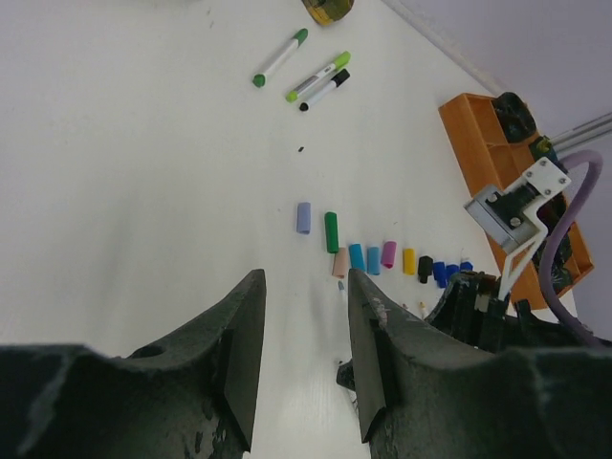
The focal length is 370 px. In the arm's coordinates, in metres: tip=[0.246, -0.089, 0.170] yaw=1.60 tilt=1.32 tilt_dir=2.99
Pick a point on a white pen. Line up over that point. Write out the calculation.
White pen: at (340, 61)
Where the gripper would land: (177, 324)
Error right in the image: about 0.157 m
Error up in the image: about 0.334 m
Image right, in the arm's axes = (cos(yaw), sin(yaw)) = (cos(1.60), sin(1.60)) = (-0.029, 1.000)
Image up, in the arm's axes = (-sin(yaw), cos(yaw)) = (-1.000, -0.029)
Move = error right * image right + error up * image up = 0.157 * (-0.029, 1.000) + 0.334 * (-1.000, -0.029) = (-0.339, 0.147) m
Goal = tip + move = (0.246, -0.089) + (-0.339, 0.147) = (-0.093, 0.058) m
Length of the move = sqrt((-0.339)^2 + 0.147^2) = 0.369 m
Lined up before moving (within 0.02 m)? 0.369 >= 0.02, so no
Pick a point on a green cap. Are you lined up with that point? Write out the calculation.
Green cap: at (302, 33)
Where the gripper would land: (177, 324)
Error right in the image: about 0.098 m
Error up in the image: about 0.341 m
Image right, in the arm's axes = (cos(yaw), sin(yaw)) = (cos(1.60), sin(1.60)) = (-0.029, 1.000)
Image up, in the arm's axes = (-sin(yaw), cos(yaw)) = (-1.000, -0.029)
Move = error right * image right + error up * image up = 0.098 * (-0.029, 1.000) + 0.341 * (-1.000, -0.029) = (-0.344, 0.088) m
Goal = tip + move = (0.246, -0.089) + (-0.344, 0.088) = (-0.098, -0.001) m
Length of the move = sqrt((-0.344)^2 + 0.088^2) = 0.355 m
Lined up (within 0.02 m)? 0.355 >= 0.02, so no
